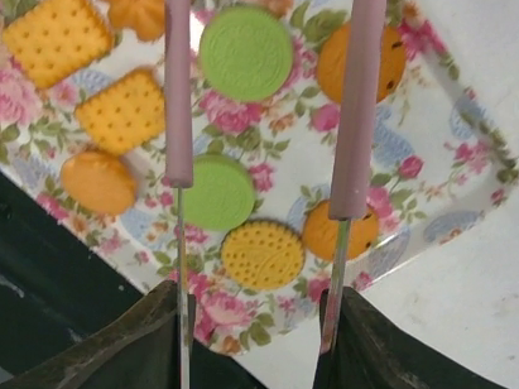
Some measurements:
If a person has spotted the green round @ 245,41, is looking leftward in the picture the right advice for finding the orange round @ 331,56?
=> No.
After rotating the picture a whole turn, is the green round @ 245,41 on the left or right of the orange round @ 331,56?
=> Left.
